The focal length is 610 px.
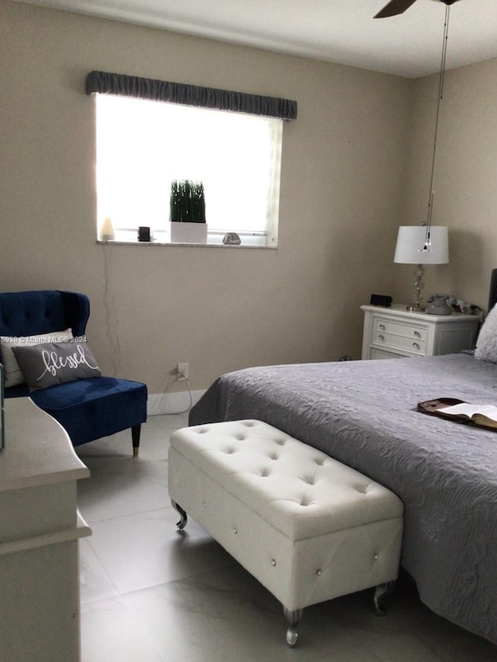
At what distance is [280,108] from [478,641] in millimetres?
3338

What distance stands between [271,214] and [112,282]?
127 centimetres

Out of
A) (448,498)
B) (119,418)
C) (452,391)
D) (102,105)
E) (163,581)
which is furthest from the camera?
(102,105)

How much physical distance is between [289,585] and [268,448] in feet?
1.85

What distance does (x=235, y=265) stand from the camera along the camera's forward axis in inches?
164

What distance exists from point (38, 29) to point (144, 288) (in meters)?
1.56

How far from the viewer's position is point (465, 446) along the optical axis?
191 cm

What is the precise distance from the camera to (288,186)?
429cm

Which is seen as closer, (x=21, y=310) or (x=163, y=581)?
(x=163, y=581)

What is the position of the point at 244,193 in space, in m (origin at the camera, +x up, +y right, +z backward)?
(0.95, -0.03, -4.23)

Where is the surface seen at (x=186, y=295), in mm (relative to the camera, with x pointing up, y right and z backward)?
(237, -409, -4033)

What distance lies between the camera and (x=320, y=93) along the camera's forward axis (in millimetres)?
4306

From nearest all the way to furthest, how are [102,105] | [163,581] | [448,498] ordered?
[448,498] < [163,581] < [102,105]

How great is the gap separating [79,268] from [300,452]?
2.08 meters

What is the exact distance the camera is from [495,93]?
13.2ft

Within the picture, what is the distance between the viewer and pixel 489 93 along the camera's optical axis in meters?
4.06

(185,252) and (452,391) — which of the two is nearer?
(452,391)

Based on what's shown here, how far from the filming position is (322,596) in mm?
1790

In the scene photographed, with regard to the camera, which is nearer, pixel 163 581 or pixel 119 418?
pixel 163 581

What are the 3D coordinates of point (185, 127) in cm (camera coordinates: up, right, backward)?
(132, -41, -397)

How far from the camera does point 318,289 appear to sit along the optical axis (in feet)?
14.9

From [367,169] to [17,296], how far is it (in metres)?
2.74

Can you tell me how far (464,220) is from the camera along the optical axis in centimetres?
431
